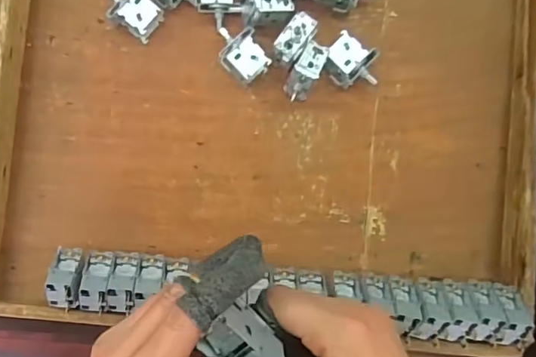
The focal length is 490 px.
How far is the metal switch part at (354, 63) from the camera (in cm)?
47.0
